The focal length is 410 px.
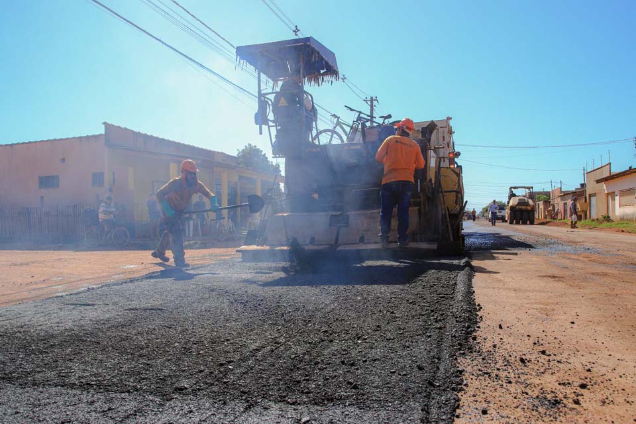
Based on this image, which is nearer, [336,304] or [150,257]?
[336,304]

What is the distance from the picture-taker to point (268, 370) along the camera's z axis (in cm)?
178

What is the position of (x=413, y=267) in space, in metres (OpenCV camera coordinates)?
(1.05, 0.61, 4.50)

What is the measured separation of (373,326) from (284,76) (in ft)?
20.0

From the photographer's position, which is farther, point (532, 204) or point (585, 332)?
point (532, 204)

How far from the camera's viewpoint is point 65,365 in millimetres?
1947

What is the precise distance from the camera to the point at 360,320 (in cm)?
246

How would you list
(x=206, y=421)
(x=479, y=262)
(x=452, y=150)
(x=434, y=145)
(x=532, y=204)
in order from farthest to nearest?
(x=532, y=204) → (x=452, y=150) → (x=434, y=145) → (x=479, y=262) → (x=206, y=421)

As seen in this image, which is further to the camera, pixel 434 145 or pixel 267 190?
pixel 434 145

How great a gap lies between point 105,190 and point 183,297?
14.6 meters

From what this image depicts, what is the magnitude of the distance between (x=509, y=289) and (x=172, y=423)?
2.93 meters

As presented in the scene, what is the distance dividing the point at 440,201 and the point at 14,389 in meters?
5.41

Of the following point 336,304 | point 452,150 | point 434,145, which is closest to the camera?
point 336,304

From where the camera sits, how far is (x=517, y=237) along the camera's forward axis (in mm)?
11500

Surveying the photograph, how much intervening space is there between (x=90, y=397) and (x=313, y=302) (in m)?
1.60

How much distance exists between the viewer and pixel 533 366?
1.81m

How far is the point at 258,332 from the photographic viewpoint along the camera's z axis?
2301mm

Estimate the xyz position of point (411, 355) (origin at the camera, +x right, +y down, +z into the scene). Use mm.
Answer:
(423, 652, 1874)

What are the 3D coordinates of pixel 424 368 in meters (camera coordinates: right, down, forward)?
(0.44, 0.65, 1.72)

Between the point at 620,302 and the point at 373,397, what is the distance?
8.10 feet

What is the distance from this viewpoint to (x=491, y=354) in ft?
6.31

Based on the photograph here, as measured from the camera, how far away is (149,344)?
2.17 metres

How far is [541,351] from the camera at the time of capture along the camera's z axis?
1.98 meters
